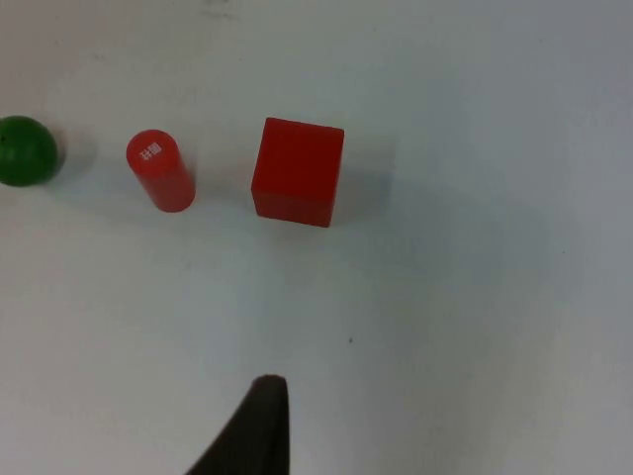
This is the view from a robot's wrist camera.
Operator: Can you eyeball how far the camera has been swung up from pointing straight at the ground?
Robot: About 19°
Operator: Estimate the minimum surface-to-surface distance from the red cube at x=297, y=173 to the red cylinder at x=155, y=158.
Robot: About 4.1 centimetres
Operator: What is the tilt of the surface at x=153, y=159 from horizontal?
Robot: About 5°
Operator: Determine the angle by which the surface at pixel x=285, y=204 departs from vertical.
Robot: About 4°
